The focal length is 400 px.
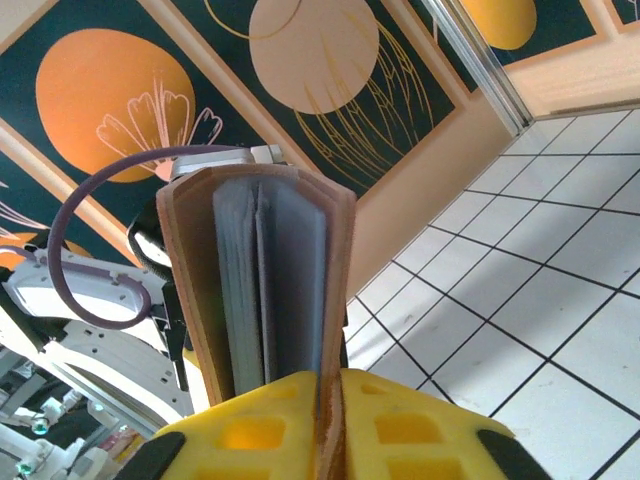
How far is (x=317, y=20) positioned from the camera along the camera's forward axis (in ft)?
2.434

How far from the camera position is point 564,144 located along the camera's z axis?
0.649 metres

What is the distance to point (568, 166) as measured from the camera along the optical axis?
0.598m

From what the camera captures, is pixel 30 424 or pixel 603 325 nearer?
pixel 603 325

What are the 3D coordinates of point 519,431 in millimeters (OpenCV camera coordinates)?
(185, 174, 362)

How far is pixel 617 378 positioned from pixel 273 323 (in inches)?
14.34

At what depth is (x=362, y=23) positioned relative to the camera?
761mm

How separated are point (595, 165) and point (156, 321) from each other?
602 millimetres

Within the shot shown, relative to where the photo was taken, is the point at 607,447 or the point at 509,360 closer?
the point at 607,447

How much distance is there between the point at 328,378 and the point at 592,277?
0.451 m

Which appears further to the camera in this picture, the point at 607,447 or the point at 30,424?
the point at 30,424

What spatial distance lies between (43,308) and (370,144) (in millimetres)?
630

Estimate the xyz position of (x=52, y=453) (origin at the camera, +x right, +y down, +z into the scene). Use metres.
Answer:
(-0.820, 0.642, 1.200)

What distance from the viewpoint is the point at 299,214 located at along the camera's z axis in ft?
0.312

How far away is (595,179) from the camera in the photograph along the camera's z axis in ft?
1.757

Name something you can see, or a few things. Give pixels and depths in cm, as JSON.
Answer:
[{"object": "grey-blue inner faces", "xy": [238, 280], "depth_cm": 10.6}]

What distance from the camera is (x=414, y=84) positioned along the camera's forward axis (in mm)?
808

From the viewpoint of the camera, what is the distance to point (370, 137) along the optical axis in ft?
2.660
